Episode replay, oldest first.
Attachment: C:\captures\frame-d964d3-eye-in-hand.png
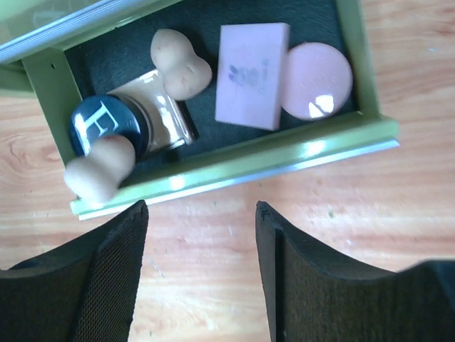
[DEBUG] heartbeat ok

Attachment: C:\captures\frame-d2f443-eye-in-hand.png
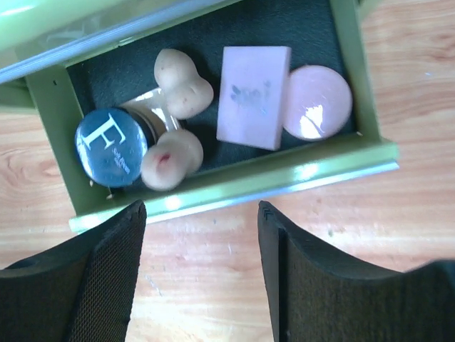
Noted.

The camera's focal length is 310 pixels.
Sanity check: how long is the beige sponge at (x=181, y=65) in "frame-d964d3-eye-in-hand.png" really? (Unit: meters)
About 0.054 m, I think.
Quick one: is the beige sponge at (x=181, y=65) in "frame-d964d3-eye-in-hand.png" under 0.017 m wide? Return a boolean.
false
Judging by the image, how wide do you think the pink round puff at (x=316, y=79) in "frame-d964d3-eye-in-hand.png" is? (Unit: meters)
Maybe 0.048 m.
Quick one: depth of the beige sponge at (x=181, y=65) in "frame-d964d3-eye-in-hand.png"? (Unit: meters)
Roughly 0.223 m.
